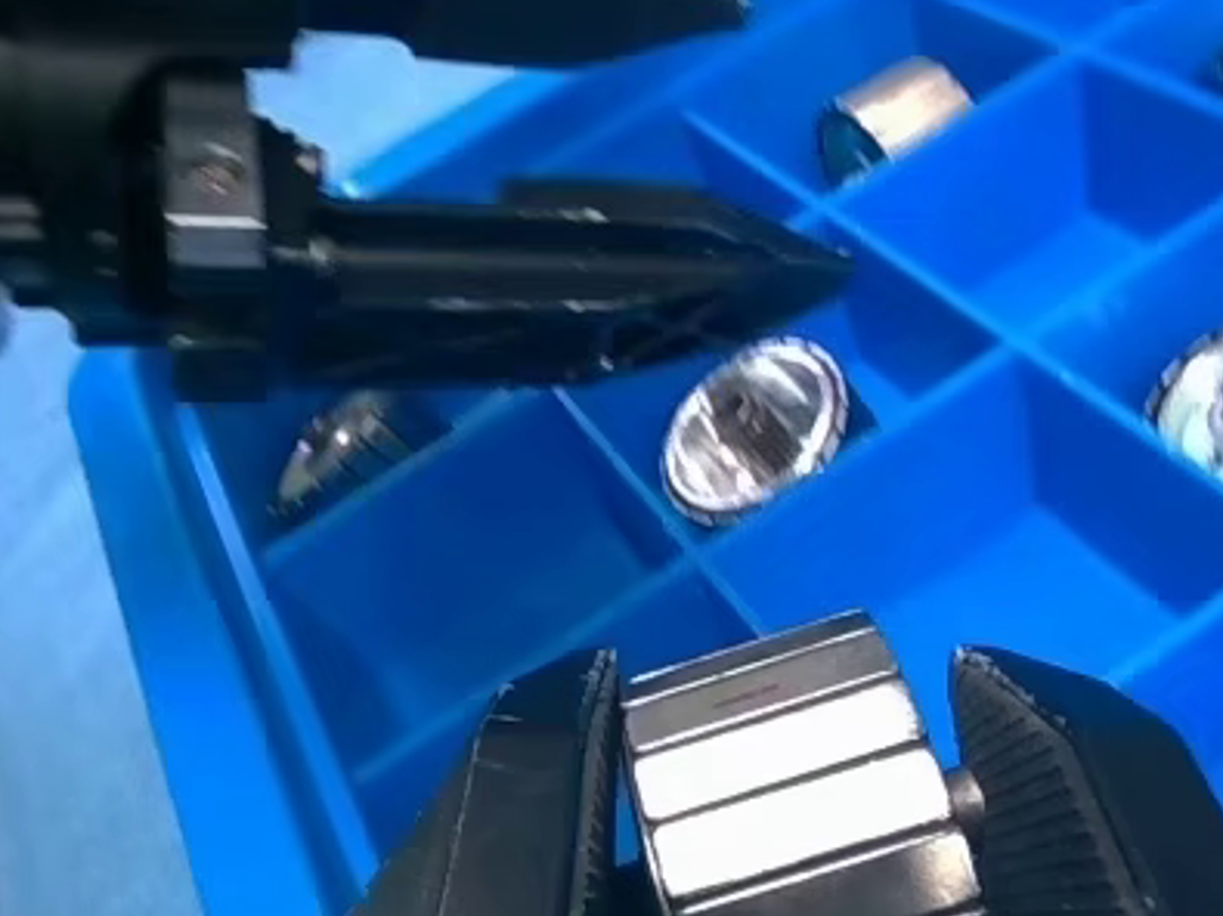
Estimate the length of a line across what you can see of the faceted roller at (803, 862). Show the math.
Actual size ≈ 2.4 cm
Edge pixels: (656, 899), (977, 819)
Size in the image = sqrt((977 - 656)^2 + (899 - 819)^2) = 331 px
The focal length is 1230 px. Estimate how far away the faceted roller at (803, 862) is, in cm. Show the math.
Depth = focal length * actual size / size in the image = 1230 * 2.4 / 331 = 8.9 cm
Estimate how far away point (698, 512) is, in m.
0.197
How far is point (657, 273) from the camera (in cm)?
15.6
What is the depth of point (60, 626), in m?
0.287
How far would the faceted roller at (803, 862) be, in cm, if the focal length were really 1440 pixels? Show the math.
Depth = focal length * actual size / size in the image = 1440 * 2.4 / 331 = 10.4 cm
